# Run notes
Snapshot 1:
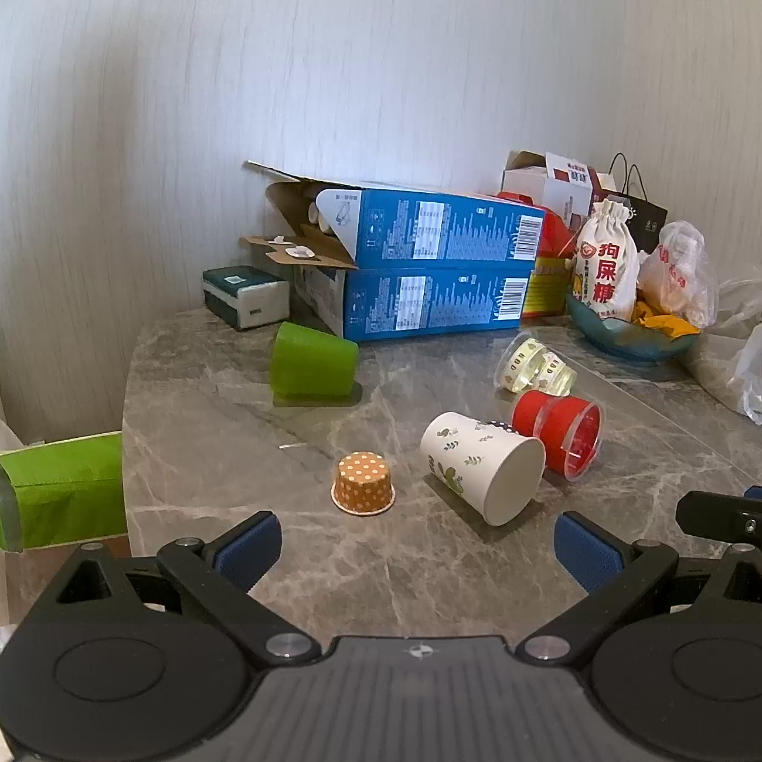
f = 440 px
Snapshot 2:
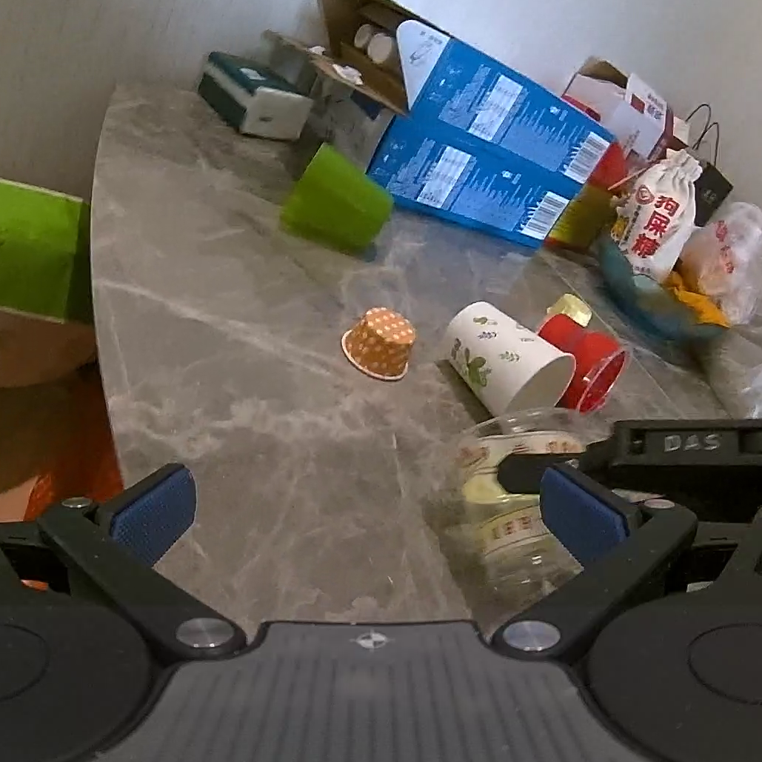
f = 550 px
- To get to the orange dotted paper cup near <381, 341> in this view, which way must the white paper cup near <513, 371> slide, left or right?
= left
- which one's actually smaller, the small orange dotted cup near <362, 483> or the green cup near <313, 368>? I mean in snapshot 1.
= small orange dotted cup
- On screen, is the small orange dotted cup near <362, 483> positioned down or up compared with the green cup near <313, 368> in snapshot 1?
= down
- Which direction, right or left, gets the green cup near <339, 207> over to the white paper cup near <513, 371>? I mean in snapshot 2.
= right
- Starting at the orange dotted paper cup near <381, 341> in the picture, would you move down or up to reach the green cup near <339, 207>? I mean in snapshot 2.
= up
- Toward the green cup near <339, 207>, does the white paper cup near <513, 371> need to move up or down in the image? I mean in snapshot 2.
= up
